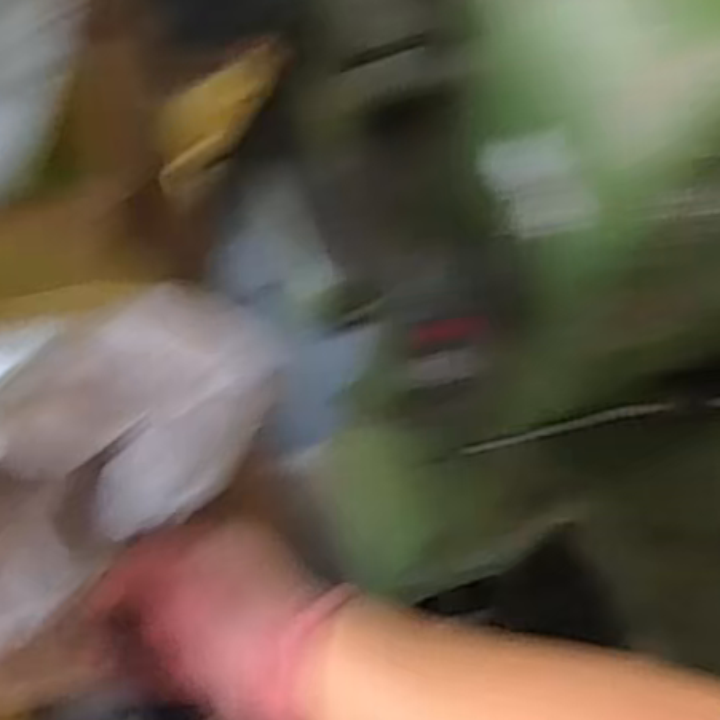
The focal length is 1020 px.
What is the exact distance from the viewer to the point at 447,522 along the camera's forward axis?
100.4 cm

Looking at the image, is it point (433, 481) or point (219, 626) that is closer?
point (219, 626)

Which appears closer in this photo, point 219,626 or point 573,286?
point 219,626

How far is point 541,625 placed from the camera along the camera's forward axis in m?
1.188

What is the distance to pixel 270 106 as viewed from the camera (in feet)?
5.130

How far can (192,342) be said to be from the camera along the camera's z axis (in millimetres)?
473

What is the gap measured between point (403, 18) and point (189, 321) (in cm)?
23.0

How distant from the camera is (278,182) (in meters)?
1.594

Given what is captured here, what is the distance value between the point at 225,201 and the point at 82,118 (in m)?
0.931

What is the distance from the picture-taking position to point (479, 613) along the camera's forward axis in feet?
3.949

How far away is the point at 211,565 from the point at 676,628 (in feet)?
1.332

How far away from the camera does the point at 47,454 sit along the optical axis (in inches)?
17.18

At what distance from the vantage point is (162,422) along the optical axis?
1.762ft

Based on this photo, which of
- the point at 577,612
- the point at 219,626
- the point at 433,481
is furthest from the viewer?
the point at 577,612

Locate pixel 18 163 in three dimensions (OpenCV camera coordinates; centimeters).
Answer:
(-19.7, -11.3, 57.9)

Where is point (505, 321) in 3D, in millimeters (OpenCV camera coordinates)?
(81, -21, 604)

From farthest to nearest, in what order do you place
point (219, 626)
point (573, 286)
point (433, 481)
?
point (433, 481) → point (573, 286) → point (219, 626)

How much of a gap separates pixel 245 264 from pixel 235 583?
46.51 inches

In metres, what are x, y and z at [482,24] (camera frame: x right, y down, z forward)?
(0.062, -0.175, 0.567)

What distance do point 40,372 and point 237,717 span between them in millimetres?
167

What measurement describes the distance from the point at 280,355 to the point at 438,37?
1.006 m

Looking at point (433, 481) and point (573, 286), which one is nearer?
point (573, 286)

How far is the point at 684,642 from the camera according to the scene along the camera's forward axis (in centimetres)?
72.5
